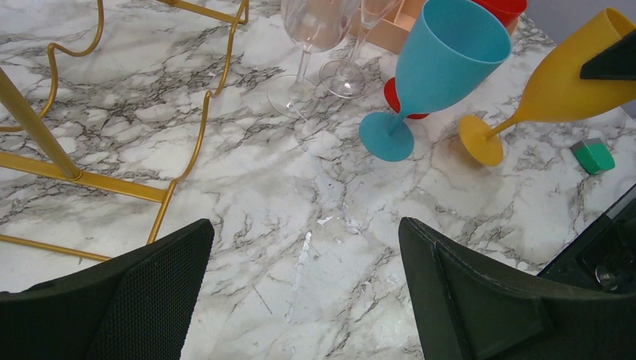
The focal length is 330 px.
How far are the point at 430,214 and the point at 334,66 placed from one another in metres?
0.236

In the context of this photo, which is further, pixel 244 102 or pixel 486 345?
pixel 244 102

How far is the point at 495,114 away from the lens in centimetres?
49.0

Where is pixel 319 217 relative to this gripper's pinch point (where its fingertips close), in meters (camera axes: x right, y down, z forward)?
(0.006, 0.017, 0.194)

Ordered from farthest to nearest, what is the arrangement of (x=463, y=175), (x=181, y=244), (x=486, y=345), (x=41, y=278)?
(x=463, y=175)
(x=41, y=278)
(x=181, y=244)
(x=486, y=345)

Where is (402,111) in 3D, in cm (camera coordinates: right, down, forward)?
(8.9, -8.0, 35.6)

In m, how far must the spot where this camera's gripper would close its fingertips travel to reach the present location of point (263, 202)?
0.193

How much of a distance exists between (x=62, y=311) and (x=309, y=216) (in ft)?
0.927

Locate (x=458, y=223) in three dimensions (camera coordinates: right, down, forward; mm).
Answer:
(164, 47, 385)

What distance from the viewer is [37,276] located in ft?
0.852

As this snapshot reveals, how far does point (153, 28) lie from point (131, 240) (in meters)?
0.272

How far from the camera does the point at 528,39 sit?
613 millimetres

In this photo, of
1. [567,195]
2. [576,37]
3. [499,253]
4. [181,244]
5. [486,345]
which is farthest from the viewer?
[567,195]

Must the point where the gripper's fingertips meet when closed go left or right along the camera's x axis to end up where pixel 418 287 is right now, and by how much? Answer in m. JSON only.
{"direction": "right", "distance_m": 0.044}

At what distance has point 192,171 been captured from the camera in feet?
1.088

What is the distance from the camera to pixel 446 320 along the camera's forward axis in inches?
3.80

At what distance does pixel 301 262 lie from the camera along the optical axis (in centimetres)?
31.8

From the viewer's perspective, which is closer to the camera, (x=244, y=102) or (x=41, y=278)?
(x=41, y=278)

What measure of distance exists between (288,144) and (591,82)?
0.967ft

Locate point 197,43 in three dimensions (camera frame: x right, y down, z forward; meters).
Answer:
(-0.156, -0.177, 0.407)

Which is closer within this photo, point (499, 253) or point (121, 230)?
point (121, 230)

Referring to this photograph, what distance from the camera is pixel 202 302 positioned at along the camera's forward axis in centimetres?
28.1

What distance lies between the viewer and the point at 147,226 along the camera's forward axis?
297mm

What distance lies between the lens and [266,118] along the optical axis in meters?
0.383

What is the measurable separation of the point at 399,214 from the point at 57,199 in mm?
337

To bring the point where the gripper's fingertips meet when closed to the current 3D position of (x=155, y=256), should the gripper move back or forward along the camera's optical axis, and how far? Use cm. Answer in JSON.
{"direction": "back", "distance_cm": 5.2}

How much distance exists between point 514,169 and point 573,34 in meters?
0.194
